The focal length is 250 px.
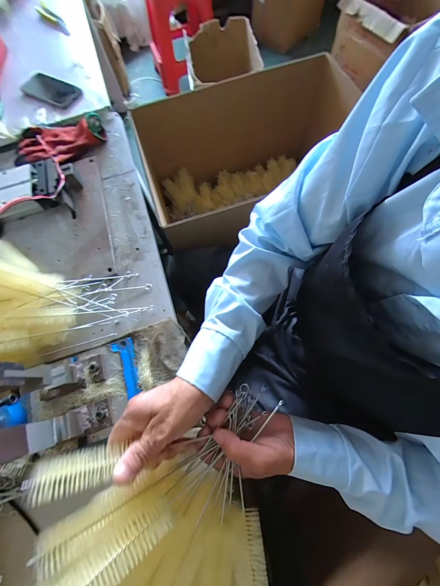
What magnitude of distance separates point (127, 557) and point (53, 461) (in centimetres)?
11.1

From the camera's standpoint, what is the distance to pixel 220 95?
2.338 ft

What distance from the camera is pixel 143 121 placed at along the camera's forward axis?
29.00 inches

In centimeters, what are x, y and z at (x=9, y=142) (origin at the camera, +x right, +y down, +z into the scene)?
(-52.9, -38.0, 61.9)

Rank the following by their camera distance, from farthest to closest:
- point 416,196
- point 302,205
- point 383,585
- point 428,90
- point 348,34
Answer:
point 348,34 → point 383,585 → point 302,205 → point 416,196 → point 428,90

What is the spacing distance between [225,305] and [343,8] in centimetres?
167.0

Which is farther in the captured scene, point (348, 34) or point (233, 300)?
point (348, 34)

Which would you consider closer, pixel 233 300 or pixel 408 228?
pixel 408 228

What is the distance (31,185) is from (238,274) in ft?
1.626

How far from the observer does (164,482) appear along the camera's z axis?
274 millimetres

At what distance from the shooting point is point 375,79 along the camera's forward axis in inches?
7.94

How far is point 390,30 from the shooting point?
1.110m

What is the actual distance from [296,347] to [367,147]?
327 mm

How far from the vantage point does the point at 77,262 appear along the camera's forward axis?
1.598ft

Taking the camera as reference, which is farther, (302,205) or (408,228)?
(302,205)

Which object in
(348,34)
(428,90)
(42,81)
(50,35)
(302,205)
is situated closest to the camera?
(428,90)

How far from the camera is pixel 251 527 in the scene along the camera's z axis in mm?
279

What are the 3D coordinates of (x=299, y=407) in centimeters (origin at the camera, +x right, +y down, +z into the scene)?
(14.6, 21.1, 45.2)

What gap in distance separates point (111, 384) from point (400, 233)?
404 millimetres

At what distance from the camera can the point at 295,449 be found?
301mm

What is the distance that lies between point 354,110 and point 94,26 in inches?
73.95

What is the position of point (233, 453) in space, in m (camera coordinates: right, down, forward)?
(0.015, 0.185, 0.283)

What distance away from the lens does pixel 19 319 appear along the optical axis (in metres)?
0.390
